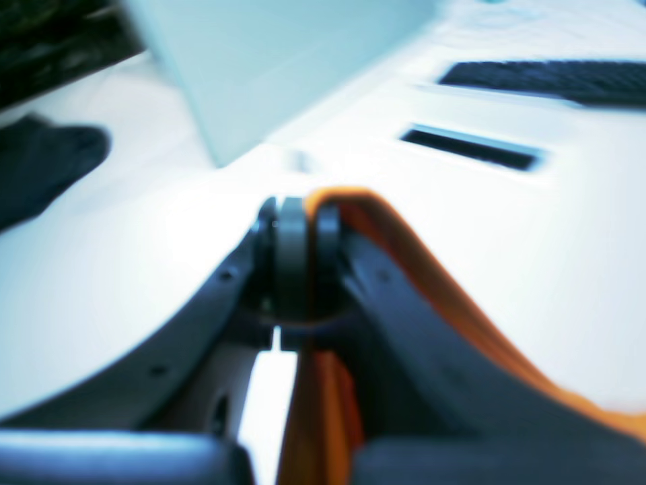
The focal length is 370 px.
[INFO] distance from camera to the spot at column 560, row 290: 13.0 in
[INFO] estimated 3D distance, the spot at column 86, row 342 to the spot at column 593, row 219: 21.2 in
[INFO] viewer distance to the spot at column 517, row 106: 21.5 in
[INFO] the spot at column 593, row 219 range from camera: 14.8 in
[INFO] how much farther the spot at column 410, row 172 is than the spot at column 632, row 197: 4.0 in
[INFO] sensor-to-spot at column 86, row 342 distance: 15.1 in
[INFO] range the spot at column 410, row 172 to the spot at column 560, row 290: 8.9 in
